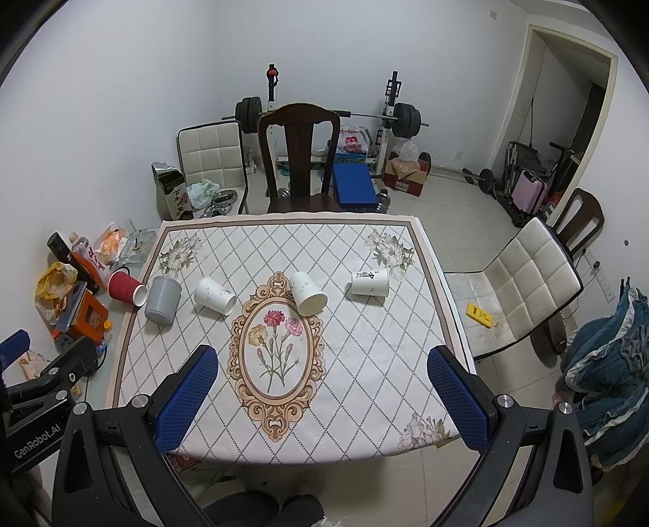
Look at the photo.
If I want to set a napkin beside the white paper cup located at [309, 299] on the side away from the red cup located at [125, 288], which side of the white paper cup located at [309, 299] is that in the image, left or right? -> right
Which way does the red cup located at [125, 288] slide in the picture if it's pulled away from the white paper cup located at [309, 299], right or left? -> left
